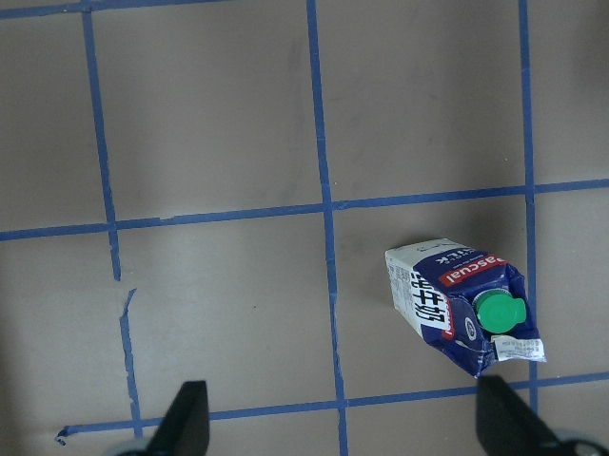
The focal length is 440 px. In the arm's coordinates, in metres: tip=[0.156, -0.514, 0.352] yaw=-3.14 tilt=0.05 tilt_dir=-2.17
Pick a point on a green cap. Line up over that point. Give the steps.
Green cap: pixel (500, 311)
Going straight down, the gripper lands at: (309, 263)
Error right in the image ≈ 0.137 m
Error up in the image ≈ -0.013 m
Image right, in the arm's axes = (cos(yaw), sin(yaw)) = (cos(-3.14), sin(-3.14)) = (-1.000, -0.002)
Image up, in the arm's axes = (-sin(yaw), cos(yaw)) = (0.002, -1.000)
Move = error right × image right + error up × image up = 0.137 × (-1.000, -0.002) + (-0.013) × (0.002, -1.000) = (-0.137, 0.013) m
New position = tip + move = (0.156, -0.514) + (-0.137, 0.013) = (0.019, -0.501) m
Length of the move = √((-0.137)² + 0.013²) = 0.138 m
Lined up before the move (within 0.02 m)? 0.138 ≥ 0.02, so no
